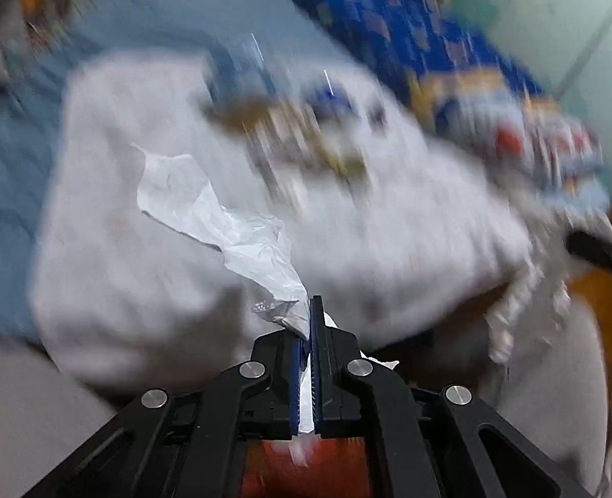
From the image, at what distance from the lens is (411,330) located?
338 mm

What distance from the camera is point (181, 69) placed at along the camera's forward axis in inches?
18.08

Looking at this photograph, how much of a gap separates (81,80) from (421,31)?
0.893 metres

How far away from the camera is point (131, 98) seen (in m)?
0.387

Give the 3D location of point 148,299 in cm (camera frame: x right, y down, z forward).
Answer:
(-13.2, 4.3, 23.8)

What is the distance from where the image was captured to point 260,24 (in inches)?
26.44

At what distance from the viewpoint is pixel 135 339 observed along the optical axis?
222mm

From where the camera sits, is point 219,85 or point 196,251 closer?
point 196,251

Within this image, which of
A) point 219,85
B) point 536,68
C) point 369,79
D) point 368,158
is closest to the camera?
point 219,85

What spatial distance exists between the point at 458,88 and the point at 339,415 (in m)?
0.660

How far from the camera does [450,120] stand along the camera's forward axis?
50.7 centimetres

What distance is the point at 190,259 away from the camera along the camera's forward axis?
0.275 metres

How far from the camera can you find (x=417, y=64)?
56.5 centimetres

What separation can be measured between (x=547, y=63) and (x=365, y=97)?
1.805 m

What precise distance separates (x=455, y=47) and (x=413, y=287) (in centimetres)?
79.3

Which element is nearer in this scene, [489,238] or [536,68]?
[489,238]

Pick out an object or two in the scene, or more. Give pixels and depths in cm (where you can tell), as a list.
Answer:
- green wall (609, 34)
- white cloth (139, 264): 26.0 cm

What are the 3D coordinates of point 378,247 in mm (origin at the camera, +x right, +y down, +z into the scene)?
(78, -1, 331)
